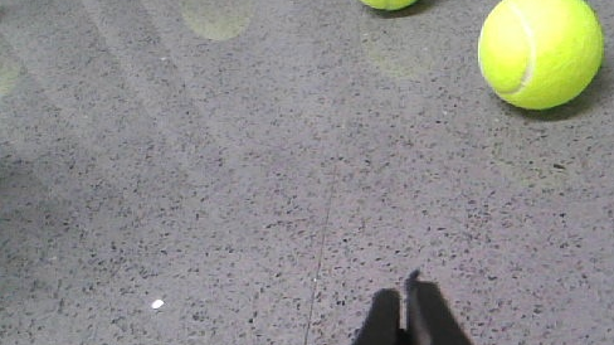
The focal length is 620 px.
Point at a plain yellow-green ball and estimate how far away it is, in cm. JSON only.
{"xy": [541, 39], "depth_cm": 31.9}
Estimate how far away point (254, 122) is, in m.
0.398
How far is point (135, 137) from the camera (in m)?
0.409
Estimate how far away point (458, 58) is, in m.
0.412
